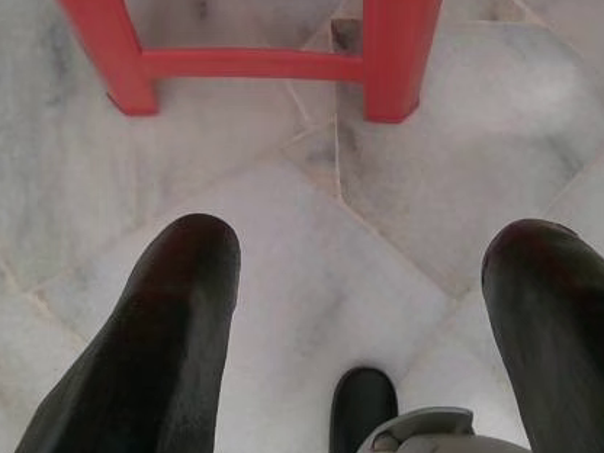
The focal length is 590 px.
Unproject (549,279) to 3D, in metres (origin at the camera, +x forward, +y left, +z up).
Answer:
(0.083, -0.035, -0.008)

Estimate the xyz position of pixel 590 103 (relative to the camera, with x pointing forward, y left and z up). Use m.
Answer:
(0.650, -0.323, 0.137)

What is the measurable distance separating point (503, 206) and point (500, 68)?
6.17 inches

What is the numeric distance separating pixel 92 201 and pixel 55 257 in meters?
0.07

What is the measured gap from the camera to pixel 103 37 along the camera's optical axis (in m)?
0.48

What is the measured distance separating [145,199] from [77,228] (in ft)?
0.26

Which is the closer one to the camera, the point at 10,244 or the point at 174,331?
the point at 174,331

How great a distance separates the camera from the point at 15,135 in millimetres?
654

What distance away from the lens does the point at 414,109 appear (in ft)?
2.12

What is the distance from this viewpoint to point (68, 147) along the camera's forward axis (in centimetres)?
65.1

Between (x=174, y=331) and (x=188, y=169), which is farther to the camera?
(x=188, y=169)

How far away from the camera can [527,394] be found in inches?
3.41

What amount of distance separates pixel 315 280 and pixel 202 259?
547mm

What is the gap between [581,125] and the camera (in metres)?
0.65

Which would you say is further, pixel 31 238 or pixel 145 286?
pixel 31 238

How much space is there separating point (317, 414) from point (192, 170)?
291 millimetres

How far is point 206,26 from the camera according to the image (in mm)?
664

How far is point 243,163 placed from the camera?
0.65m

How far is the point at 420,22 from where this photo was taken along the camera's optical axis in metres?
0.45

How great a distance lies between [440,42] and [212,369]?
25.33 inches

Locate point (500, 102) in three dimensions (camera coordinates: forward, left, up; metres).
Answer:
(0.652, -0.221, 0.138)
